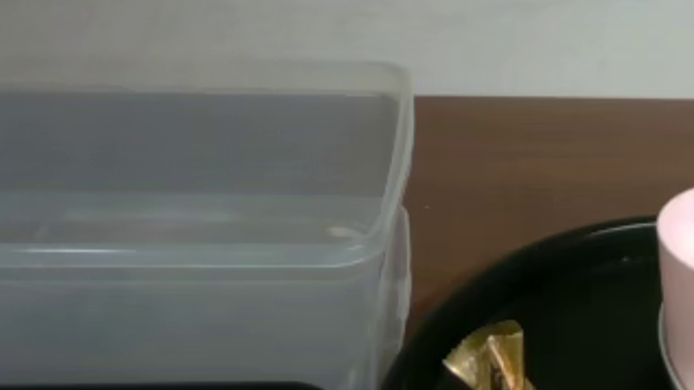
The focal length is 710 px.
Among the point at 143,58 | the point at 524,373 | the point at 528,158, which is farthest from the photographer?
the point at 143,58

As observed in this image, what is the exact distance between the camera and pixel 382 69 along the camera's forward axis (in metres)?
0.394

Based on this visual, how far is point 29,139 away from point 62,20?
0.214 metres

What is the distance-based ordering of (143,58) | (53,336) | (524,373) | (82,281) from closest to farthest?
(82,281) < (53,336) < (524,373) < (143,58)

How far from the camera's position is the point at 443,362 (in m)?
0.332

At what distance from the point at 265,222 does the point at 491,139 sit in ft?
0.652

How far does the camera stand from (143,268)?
0.257m

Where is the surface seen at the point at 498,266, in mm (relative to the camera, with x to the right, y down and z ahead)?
(81, 38, 373)

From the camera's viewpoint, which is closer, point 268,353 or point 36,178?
point 268,353

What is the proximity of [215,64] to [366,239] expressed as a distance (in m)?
0.424

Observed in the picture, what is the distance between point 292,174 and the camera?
0.444m

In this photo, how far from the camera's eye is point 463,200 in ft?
1.571

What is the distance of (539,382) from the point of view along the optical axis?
33.1 centimetres

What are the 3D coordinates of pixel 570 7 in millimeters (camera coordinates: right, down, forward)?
(185, -157, 569)

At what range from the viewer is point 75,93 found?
1.425 ft

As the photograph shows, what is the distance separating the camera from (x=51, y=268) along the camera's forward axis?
0.855 feet

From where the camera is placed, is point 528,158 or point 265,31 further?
point 265,31

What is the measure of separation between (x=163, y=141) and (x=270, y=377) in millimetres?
204

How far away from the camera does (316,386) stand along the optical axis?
11.07 inches

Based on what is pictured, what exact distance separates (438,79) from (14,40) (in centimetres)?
35.4

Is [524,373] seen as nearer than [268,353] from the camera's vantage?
No

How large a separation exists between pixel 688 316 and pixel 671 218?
0.134 feet

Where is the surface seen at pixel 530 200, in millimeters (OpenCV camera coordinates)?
(125, 4, 472)
